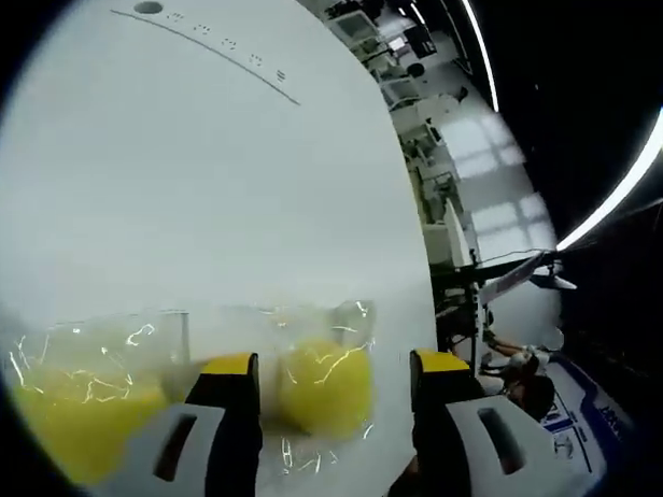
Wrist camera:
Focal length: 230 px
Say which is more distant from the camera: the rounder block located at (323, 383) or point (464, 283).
point (464, 283)
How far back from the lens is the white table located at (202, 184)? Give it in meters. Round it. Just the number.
0.13
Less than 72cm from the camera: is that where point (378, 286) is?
yep
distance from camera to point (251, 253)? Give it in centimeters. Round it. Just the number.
16
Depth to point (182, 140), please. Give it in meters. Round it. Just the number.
0.12
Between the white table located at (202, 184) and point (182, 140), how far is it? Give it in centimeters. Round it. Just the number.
4
